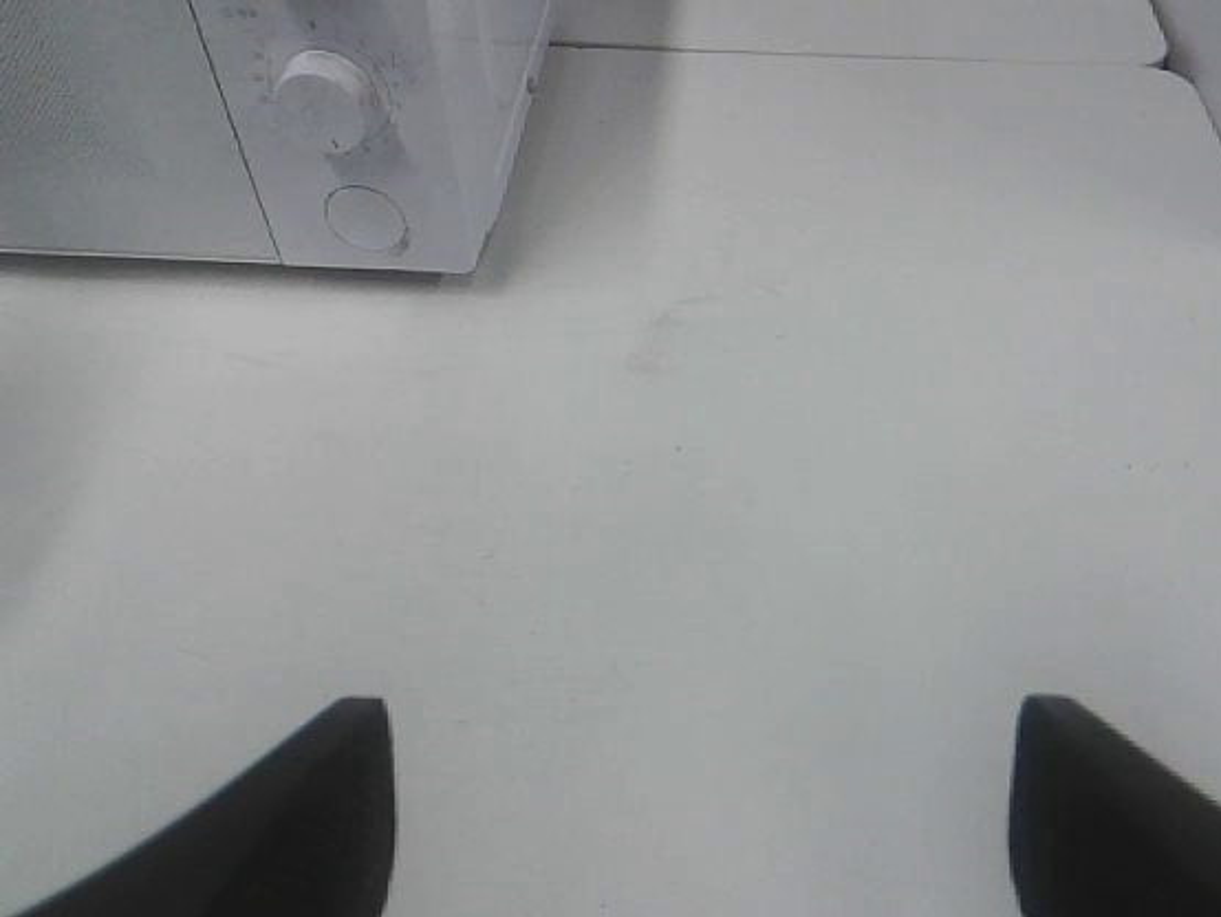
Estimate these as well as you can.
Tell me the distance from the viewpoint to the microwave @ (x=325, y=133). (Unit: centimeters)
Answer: 44.8
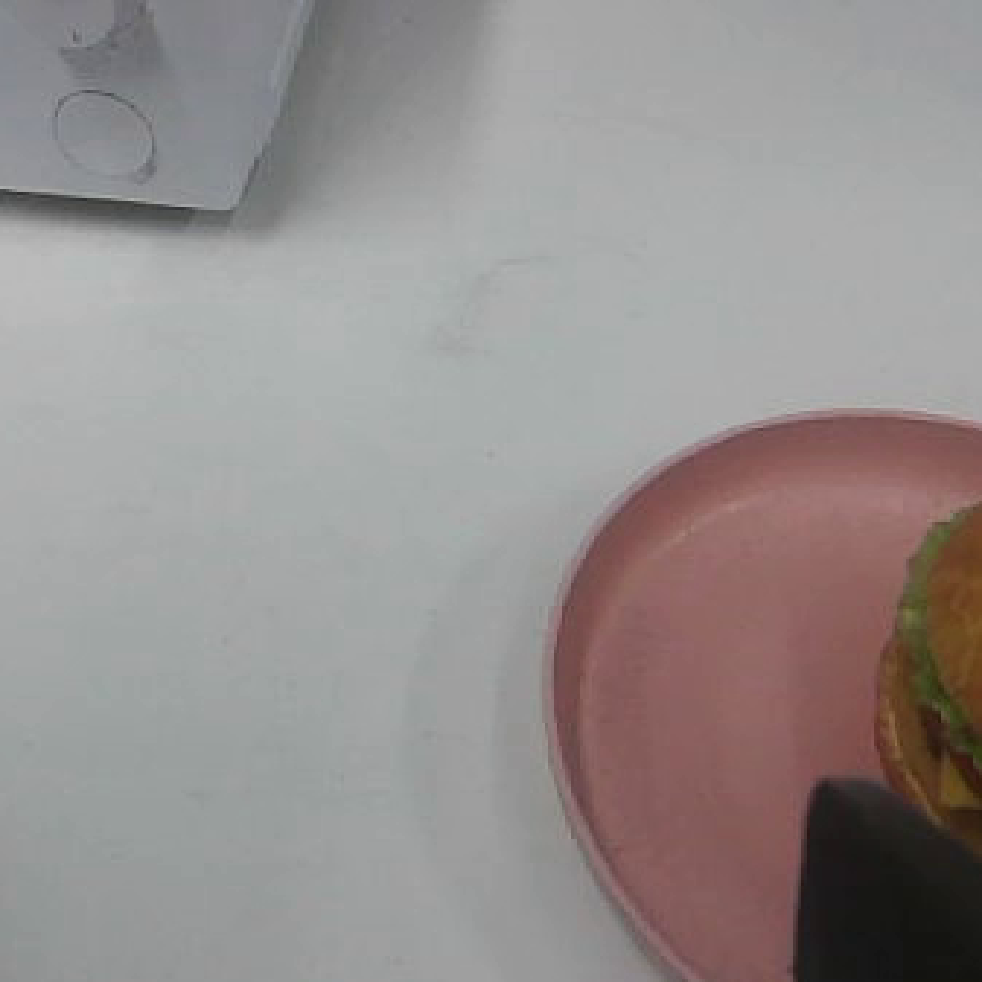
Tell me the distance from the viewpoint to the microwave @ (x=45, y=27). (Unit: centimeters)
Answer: 45.9
